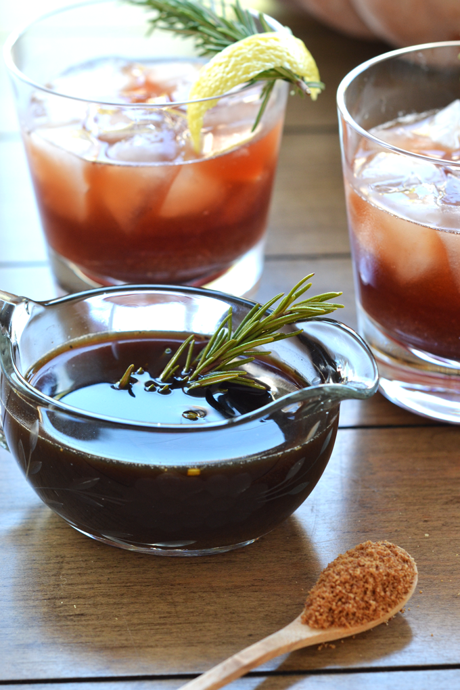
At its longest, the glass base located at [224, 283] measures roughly 7.0 centimeters.
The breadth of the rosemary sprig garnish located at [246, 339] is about 2.3 centimeters.
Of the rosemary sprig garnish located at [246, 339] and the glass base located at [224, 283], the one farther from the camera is the glass base.
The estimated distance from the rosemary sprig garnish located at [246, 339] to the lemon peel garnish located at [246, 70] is 9.0 centimeters.
